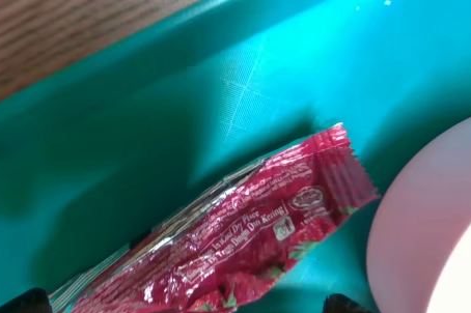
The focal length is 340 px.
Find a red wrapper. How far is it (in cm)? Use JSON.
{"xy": [217, 258], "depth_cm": 11.2}
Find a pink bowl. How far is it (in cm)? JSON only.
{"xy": [436, 238], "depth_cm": 8.6}
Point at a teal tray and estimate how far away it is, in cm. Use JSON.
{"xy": [62, 155], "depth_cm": 11.6}
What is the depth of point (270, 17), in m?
0.104
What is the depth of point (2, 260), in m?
0.128
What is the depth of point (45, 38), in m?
0.109
